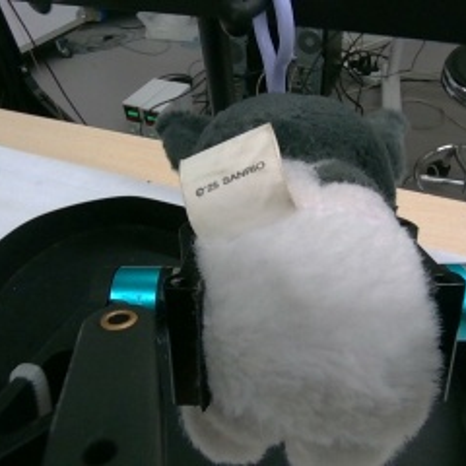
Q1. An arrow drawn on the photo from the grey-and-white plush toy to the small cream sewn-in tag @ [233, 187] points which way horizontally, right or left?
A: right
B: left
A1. B: left

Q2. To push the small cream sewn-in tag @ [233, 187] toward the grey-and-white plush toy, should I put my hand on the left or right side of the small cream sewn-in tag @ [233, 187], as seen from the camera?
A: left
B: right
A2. A: left

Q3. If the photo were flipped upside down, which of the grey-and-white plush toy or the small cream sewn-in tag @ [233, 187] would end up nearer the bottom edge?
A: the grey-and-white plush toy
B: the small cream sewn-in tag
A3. B: the small cream sewn-in tag

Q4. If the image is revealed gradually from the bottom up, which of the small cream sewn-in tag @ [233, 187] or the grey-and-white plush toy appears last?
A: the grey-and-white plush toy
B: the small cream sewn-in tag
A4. B: the small cream sewn-in tag

